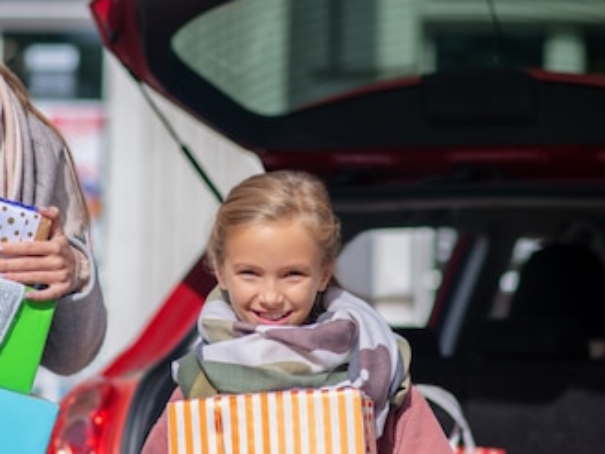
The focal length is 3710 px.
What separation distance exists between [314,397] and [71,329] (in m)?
0.65

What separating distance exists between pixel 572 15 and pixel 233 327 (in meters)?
2.94

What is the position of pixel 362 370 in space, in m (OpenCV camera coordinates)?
(0.08, 0.20, 5.19)

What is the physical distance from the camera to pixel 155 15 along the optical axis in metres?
8.01

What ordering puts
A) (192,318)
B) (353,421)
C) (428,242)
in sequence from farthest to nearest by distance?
(428,242), (192,318), (353,421)

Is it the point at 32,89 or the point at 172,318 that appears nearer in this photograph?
the point at 172,318

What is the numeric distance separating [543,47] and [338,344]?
360 cm

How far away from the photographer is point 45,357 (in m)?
5.59

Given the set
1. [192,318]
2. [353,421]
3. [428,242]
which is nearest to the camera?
[353,421]

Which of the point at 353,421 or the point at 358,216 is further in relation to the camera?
the point at 358,216

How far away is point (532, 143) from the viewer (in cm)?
847

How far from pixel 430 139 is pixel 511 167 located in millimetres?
202

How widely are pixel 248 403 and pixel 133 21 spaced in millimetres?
3146

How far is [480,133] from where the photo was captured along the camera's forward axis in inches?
336

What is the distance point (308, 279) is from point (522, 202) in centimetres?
317

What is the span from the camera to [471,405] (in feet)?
29.2

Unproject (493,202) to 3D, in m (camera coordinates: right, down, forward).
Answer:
(0.43, -0.06, 8.41)

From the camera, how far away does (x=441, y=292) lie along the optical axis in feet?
36.4

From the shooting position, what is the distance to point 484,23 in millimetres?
8975

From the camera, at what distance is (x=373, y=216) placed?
863cm

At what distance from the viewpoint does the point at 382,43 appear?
15584 mm

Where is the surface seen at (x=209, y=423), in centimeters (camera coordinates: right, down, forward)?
(-13, 27, 501)
